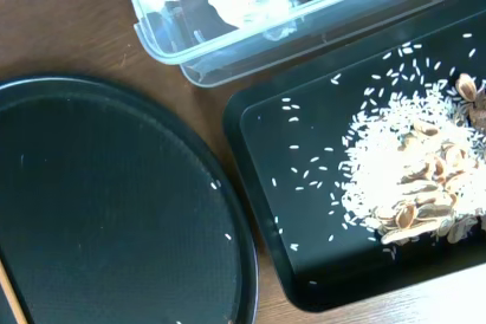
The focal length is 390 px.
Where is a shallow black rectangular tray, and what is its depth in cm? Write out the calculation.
Location: (341, 271)
Opposite edges: (390, 27), (462, 267)
Size in the image = √((462 − 390)² + (267 − 27)²) = 251 px
Real size ≈ 19.9 cm
Distance = focal length × real size ÷ size in the image = 390 × 19.9 ÷ 251 = 30.9 cm
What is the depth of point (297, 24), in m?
0.27
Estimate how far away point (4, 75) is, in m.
0.36
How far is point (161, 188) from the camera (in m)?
0.35
